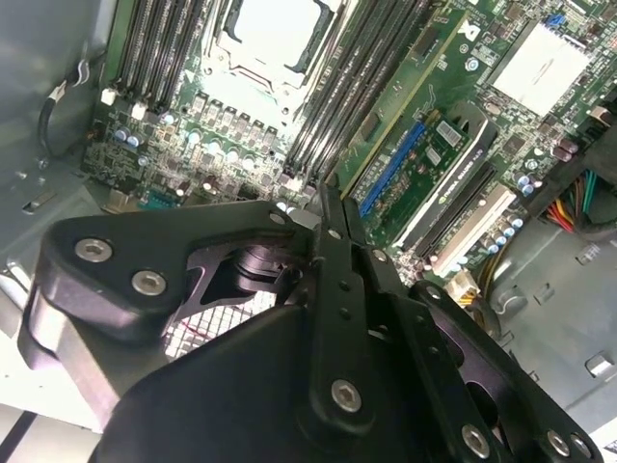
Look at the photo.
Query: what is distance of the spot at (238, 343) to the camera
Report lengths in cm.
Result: Approximately 7.3 cm
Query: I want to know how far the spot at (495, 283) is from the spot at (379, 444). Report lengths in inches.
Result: Approximately 11.2 in
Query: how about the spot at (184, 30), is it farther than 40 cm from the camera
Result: No
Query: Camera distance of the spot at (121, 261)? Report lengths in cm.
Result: Approximately 7.4 cm
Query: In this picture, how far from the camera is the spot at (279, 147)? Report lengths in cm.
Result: Approximately 27.5 cm
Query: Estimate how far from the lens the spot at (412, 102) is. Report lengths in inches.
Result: Approximately 10.1 in
